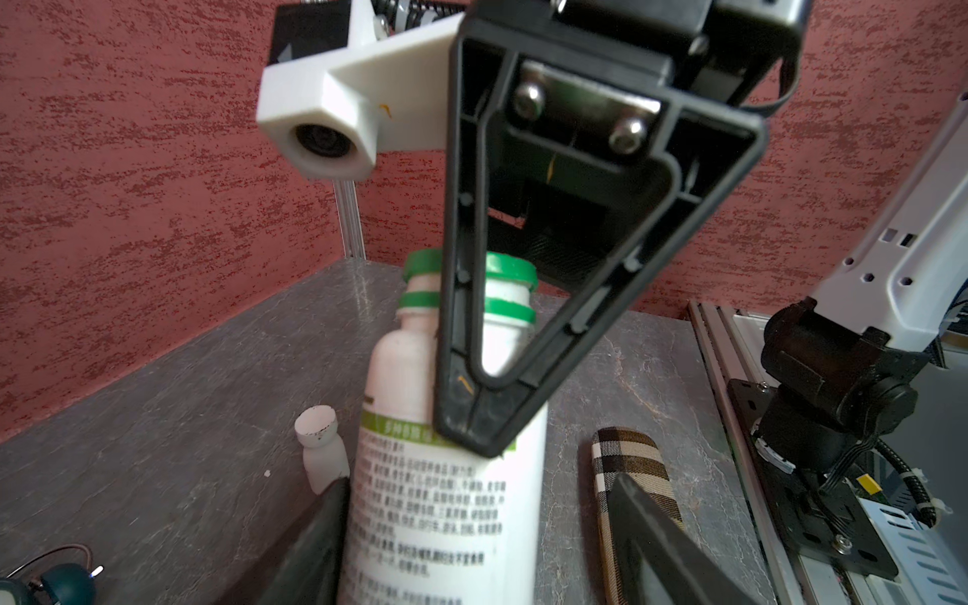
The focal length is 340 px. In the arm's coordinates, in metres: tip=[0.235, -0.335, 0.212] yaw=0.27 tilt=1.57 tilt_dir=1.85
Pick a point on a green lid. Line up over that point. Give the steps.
Green lid: at (499, 265)
Spot straight below the gripper: (477, 497)
Offset right in the picture: about 0.005 m
Offset up in the picture: about 0.016 m
Picture right, in the arm's axes = (cos(yaw), sin(yaw)) = (cos(0.27), sin(0.27)) = (0.964, 0.267)
Picture up, in the arm's axes = (-sin(yaw), cos(yaw)) = (-0.267, 0.964)
Move = offset right * picture right + offset up * picture up = 0.005 * (0.964, 0.267) + 0.016 * (-0.267, 0.964) = (0.001, 0.017) m
New position = tip + move = (0.235, -0.335) + (0.001, 0.017) = (0.236, -0.318) m
Distance to move = sqrt(0.001^2 + 0.017^2) = 0.017 m
Lined up already (within 0.02 m)? 0.017 < 0.02, so yes
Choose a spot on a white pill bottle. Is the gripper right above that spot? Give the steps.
White pill bottle: at (445, 509)
Spot straight below the gripper: (477, 497)
Offset right in the picture: about -0.007 m
Offset up in the picture: about -0.015 m
Picture right, in the arm's axes = (cos(yaw), sin(yaw)) = (cos(0.27), sin(0.27)) = (0.964, 0.267)
Picture up, in the arm's axes = (-sin(yaw), cos(yaw)) = (-0.267, 0.964)
Move = offset right * picture right + offset up * picture up = -0.007 * (0.964, 0.267) + (-0.015) * (-0.267, 0.964) = (-0.003, -0.016) m
New position = tip + move = (0.235, -0.335) + (-0.003, -0.016) = (0.232, -0.351) m
Distance to move = sqrt((-0.003)^2 + (-0.016)^2) = 0.016 m
Lined up (within 0.02 m)? 0.016 < 0.02, so yes
